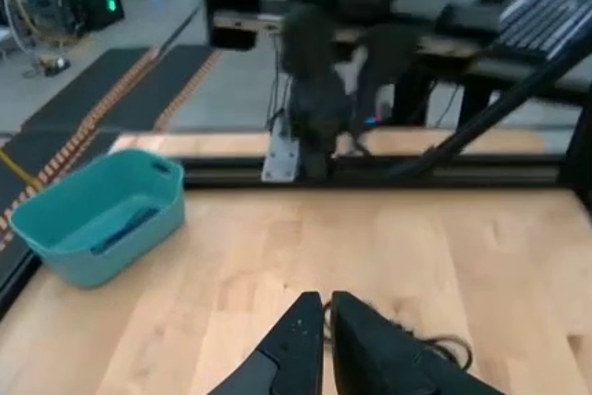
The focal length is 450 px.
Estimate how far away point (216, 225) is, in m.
0.626
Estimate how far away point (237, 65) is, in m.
3.302
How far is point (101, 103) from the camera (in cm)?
299.3
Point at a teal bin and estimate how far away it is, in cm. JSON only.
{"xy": [97, 219], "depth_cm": 64.7}
